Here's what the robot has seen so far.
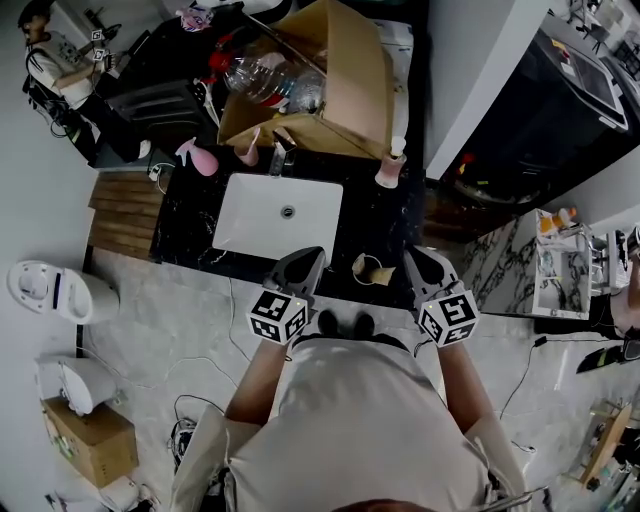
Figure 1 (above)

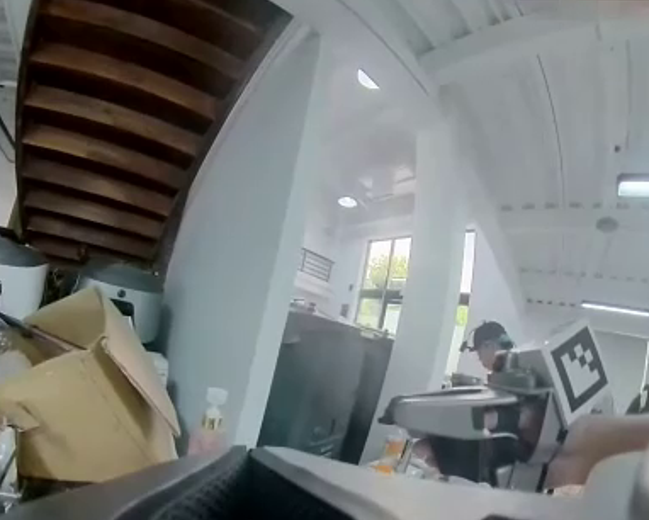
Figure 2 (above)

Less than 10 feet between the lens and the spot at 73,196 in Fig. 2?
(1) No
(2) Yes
2
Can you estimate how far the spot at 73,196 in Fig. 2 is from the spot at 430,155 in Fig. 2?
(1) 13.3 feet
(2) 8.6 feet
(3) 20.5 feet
2
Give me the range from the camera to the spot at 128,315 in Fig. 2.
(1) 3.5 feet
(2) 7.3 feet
1
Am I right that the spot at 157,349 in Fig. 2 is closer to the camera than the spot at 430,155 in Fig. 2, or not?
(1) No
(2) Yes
2
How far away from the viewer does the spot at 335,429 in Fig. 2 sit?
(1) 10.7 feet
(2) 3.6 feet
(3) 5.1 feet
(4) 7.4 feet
2
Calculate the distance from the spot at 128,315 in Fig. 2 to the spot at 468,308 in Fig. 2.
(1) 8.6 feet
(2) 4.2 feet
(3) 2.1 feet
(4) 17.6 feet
4
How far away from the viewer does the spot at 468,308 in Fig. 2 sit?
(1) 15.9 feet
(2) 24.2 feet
1
